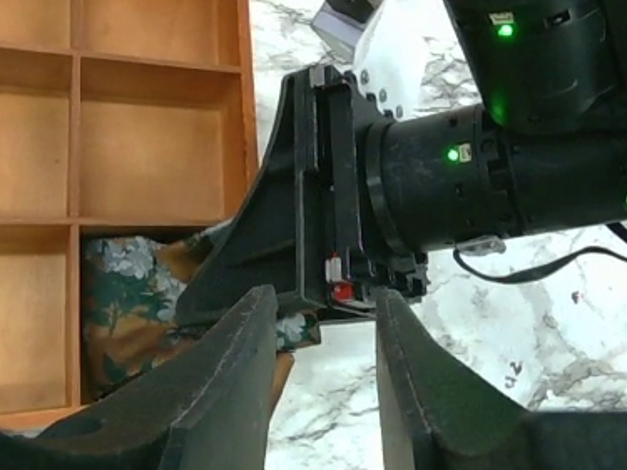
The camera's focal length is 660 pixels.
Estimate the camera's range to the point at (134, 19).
The depth is 38.3 centimetres.
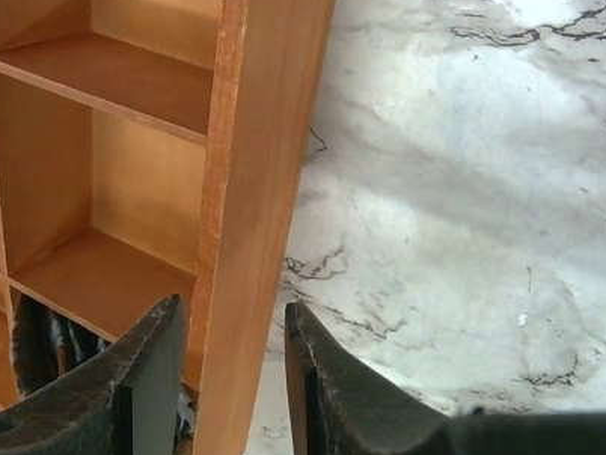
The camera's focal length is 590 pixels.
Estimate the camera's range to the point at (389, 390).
The depth is 9.0 centimetres.
